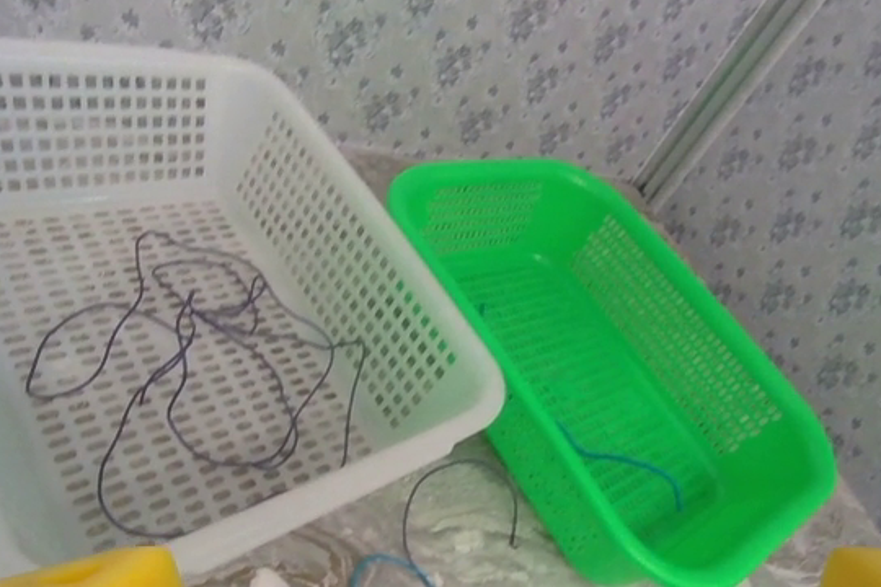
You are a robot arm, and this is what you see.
Placing a thin print of this photo face up on a lightbox and looking down, which side would the green basket at (628, 362) appear on: right or left?
A. right
B. left
A.
Seen through the back of a slide of this image, which side holds the green basket at (628, 362), right or left?
A. left
B. right
A.
